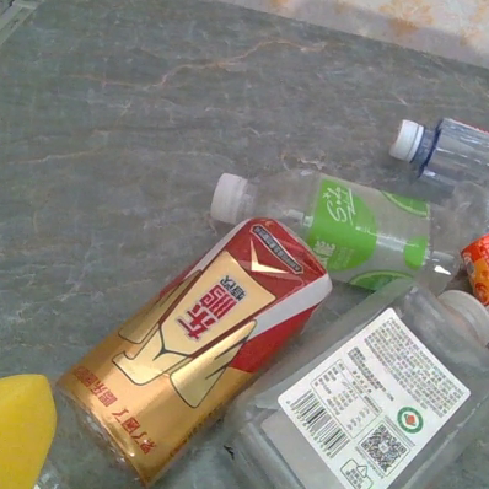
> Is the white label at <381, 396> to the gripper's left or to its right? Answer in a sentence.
Relative to the gripper, the white label at <381, 396> is on the right.
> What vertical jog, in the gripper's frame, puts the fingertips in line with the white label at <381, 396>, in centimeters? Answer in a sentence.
In the gripper frame, the vertical correction needed to align with the white label at <381, 396> is 11.7 centimeters down.
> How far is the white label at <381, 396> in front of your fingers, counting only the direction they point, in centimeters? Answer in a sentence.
The forward distance from the fingertips along the gripper's pointing direction to the white label at <381, 396> is 10.6 centimeters.
